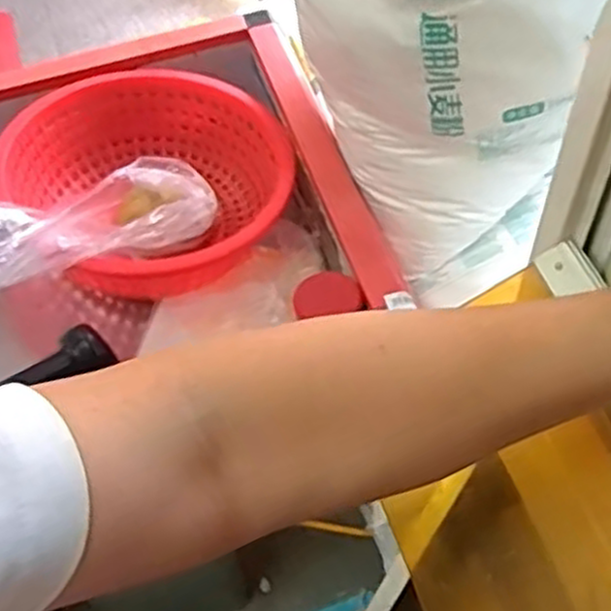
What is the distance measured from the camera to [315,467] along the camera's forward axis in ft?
0.935

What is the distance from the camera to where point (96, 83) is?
97.7 centimetres

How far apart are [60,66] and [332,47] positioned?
0.436 m

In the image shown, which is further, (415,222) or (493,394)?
(415,222)

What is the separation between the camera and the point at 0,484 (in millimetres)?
230

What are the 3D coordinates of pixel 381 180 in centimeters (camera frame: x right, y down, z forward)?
(8.0, -13.1, 82.2)

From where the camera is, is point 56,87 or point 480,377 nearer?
point 480,377

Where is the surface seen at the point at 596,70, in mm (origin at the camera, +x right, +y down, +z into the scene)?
(128, -103, 344)

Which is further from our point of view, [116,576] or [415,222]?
[415,222]

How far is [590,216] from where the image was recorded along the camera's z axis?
0.410m

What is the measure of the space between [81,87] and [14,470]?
2.716ft

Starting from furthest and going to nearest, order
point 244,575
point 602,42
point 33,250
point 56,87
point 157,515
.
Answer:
point 244,575
point 56,87
point 33,250
point 602,42
point 157,515

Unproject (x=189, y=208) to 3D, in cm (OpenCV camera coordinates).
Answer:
(-12.5, -10.5, 83.6)

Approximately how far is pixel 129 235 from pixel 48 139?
250mm

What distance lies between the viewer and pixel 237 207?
3.321 ft

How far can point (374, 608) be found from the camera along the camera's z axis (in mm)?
652

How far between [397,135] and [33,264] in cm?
37.7

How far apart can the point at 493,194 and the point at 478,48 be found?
0.214m

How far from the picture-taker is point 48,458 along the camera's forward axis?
24.0 cm

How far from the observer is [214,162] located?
102.7cm

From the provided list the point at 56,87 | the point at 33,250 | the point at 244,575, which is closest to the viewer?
the point at 33,250

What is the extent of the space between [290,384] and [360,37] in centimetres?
45.4

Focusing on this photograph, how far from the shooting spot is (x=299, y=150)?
0.887 meters
